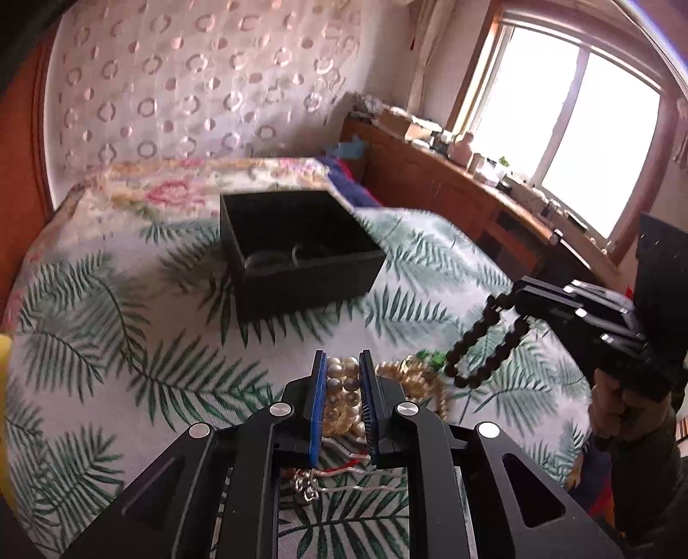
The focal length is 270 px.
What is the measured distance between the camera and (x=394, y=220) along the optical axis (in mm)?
418

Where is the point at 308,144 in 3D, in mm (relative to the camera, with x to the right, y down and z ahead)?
(-291, -1226, 1930)

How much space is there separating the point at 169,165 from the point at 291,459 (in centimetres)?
141.1

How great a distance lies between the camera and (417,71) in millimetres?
1470

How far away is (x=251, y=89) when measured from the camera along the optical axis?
4.578ft

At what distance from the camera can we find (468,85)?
4.359 feet

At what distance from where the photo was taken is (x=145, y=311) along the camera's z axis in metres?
0.183

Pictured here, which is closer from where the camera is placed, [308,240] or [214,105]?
[308,240]

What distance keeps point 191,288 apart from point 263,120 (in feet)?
6.450

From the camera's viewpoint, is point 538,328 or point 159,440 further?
point 538,328

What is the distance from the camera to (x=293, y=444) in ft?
0.222

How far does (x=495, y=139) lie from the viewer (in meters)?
1.454

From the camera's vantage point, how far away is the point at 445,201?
138.7cm

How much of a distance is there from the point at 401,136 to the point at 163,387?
1862 millimetres

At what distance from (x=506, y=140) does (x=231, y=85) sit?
77.60 inches

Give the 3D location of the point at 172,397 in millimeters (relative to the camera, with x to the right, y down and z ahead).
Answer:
(-120, 73, 146)

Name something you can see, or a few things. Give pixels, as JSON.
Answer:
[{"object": "black box", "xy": [301, 257]}, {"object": "pearl strands", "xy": [342, 388]}]

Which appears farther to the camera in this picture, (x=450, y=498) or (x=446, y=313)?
(x=446, y=313)
